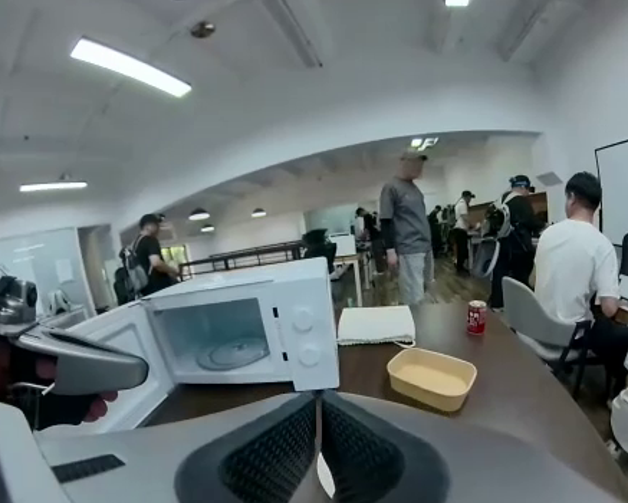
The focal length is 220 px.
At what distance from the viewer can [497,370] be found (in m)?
0.32

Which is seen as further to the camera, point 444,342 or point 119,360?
point 444,342

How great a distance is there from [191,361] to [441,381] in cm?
59.6

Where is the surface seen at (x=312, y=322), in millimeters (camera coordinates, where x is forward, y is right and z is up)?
(356, -3, -121)

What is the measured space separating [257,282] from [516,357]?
1.911ft

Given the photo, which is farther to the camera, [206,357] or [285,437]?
[206,357]

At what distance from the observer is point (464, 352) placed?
0.41m

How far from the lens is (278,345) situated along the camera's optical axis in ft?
1.32

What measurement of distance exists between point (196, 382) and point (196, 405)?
6.6cm

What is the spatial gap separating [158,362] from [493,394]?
720mm

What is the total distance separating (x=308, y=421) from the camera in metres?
0.08

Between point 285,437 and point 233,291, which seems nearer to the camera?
point 285,437

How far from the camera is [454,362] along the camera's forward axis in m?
0.34

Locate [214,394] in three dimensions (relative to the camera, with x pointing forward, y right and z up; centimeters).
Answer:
(41.1, -23.5, -32.4)

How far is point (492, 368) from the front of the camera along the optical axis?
1.088 ft

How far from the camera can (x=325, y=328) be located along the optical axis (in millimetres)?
355

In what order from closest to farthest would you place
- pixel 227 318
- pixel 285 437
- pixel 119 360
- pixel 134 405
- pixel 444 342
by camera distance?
pixel 285 437
pixel 119 360
pixel 134 405
pixel 444 342
pixel 227 318

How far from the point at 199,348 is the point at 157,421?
0.802 feet

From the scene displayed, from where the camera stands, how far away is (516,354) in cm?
34.5

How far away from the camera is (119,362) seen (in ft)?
0.43

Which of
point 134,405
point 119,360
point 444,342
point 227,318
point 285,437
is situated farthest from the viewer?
point 227,318

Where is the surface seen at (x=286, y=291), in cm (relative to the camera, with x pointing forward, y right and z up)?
(36.2, -4.6, -6.7)

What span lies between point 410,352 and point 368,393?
4.98 inches
